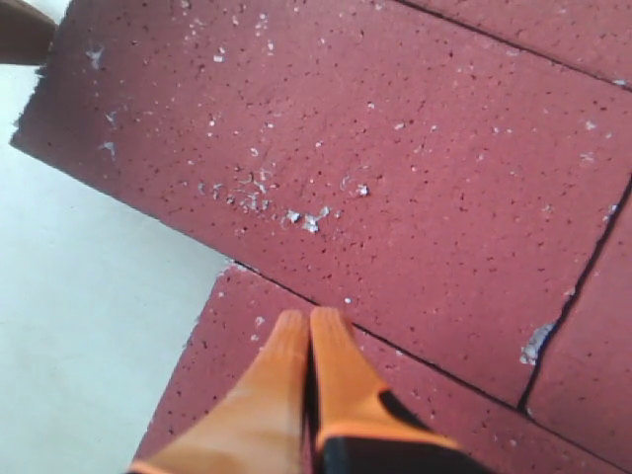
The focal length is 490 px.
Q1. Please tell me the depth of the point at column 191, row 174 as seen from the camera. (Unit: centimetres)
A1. Approx. 20.8cm.

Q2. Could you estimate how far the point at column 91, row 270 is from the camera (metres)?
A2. Approx. 0.271m.

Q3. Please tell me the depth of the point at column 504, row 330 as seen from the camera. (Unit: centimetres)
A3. Approx. 17.9cm.

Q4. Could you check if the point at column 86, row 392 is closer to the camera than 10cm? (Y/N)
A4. N.

